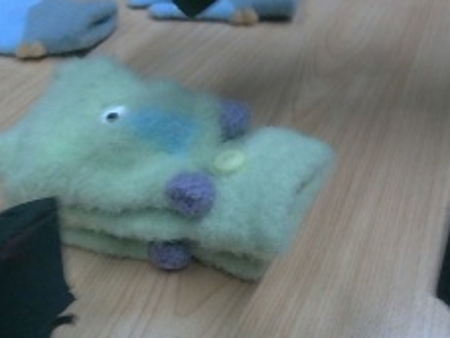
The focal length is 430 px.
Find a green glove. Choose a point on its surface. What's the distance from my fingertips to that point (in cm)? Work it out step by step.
Where the fingertips would meet: pixel (247, 234), depth ≈ 11.4 cm
Green glove: pixel (156, 167), depth ≈ 14.5 cm
Ahead = object depth - fingertip depth = 14.5 - 11.4 = 3.1 cm
Right of the fingertips ≈ -2.8 cm
Down from the fingertips ≈ -2.1 cm
Straight-line distance = √(ahead² + right² + down²) = √(3.1² + (-2.8)² + (-2.1)²) = 4.7 cm
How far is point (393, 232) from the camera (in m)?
0.17
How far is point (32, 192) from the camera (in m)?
0.14
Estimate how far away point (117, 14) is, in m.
0.30
